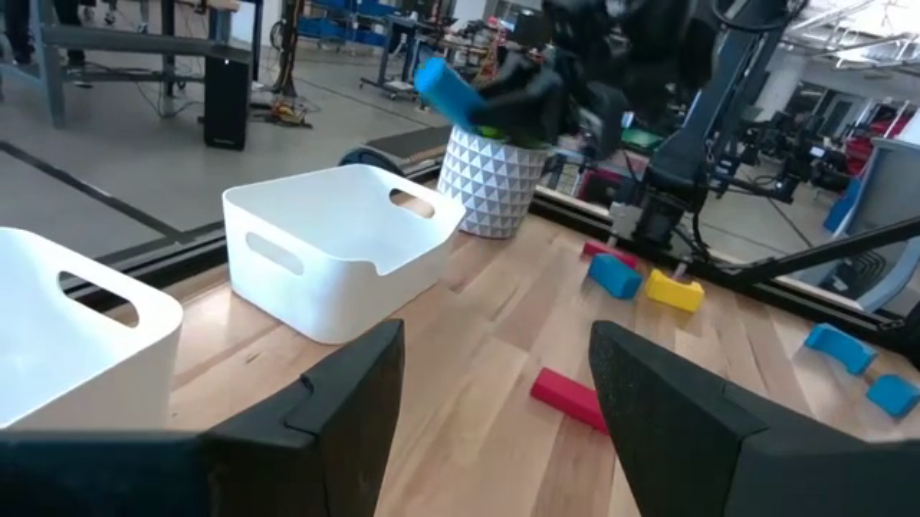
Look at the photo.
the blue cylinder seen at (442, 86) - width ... 3.1 centimetres.
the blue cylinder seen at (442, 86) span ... 5.2 centimetres.
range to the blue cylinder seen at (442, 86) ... 35.9 centimetres.
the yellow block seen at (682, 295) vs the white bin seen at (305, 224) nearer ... The white bin.
